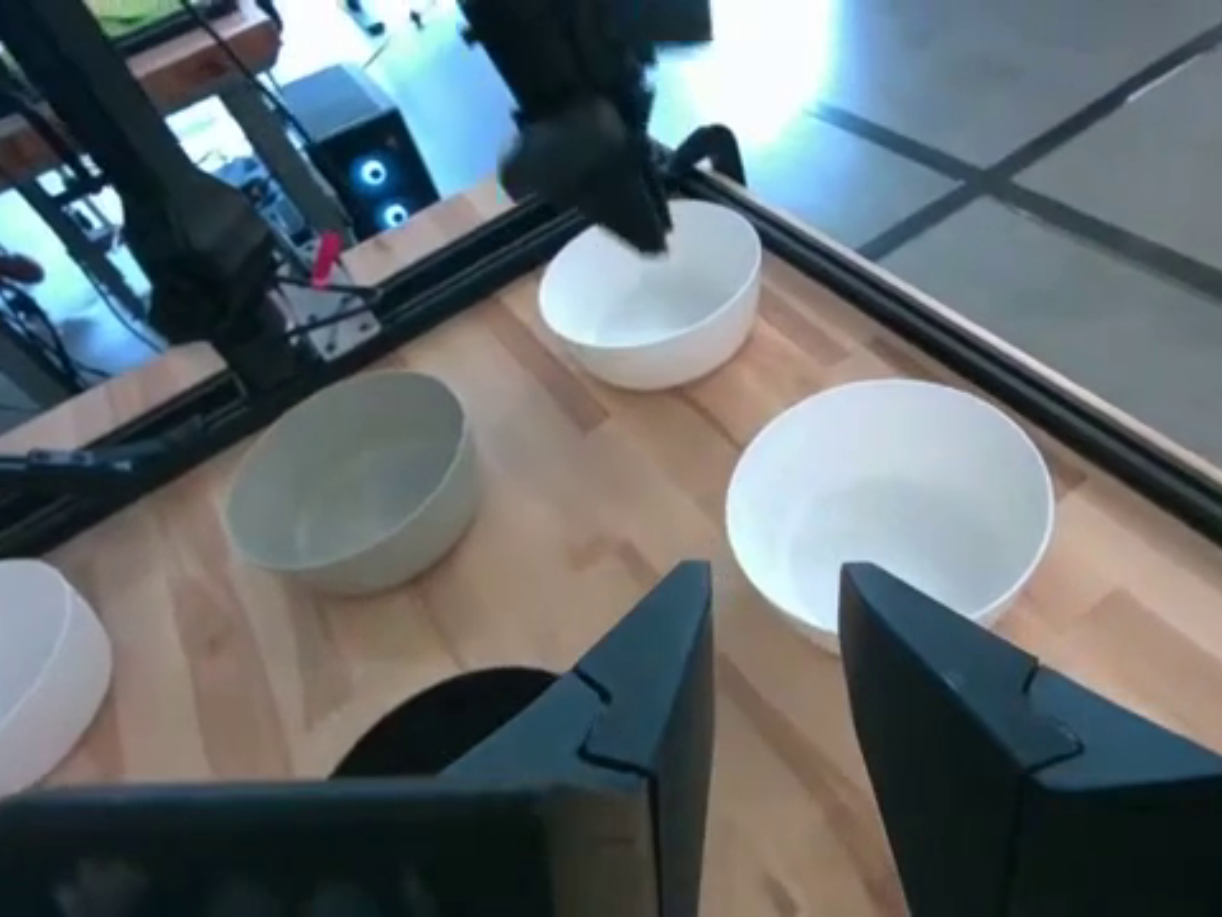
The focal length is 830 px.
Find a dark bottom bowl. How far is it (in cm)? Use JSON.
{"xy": [469, 704], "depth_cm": 36.7}
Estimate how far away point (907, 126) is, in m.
2.413
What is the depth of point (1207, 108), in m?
2.174
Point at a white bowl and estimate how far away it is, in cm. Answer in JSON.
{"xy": [892, 472], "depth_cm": 47.9}
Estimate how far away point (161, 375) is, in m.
0.722
